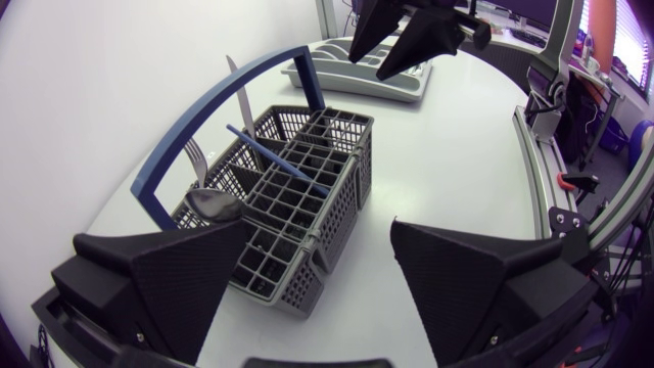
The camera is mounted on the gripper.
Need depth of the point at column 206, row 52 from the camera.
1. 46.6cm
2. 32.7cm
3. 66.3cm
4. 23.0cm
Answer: 3
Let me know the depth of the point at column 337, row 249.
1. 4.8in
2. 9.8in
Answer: 2
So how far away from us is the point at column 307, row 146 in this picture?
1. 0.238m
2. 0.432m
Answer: 1
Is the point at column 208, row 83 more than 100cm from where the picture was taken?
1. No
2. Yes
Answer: 1
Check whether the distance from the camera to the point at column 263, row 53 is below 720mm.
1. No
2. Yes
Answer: 1
